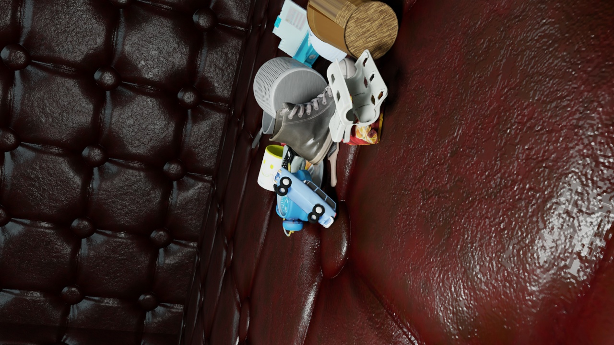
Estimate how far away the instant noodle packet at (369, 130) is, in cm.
79.2
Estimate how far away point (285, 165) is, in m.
1.104
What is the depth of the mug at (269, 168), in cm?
122.6
